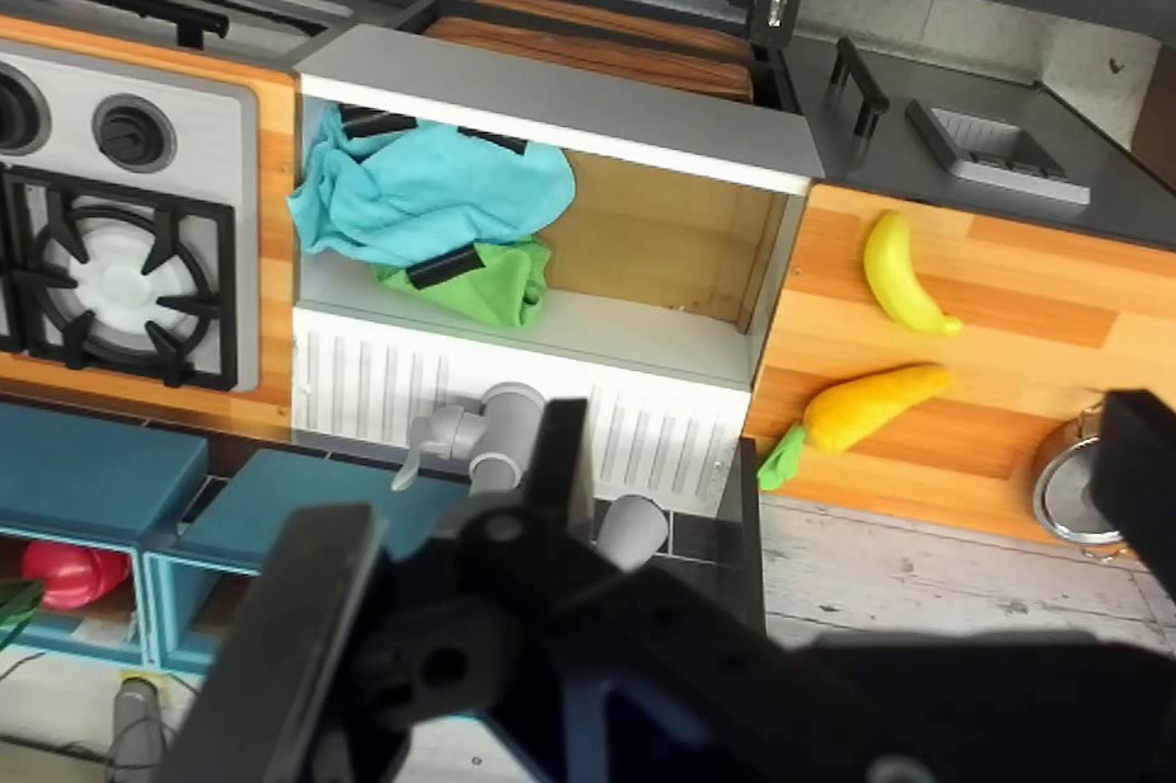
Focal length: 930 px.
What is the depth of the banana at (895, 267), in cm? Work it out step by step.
True size ~ 9.0 cm
Opposite edges: (872, 223), (930, 335)
Apparent size = sqrt((930 - 872)**2 + (335 - 223)**2) = 126 px
Distance = focal length * true size / apparent size = 930 * 9.0 / 126 = 66.4 cm
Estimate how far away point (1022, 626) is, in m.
0.678
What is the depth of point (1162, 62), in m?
1.149
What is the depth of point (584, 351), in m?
0.704
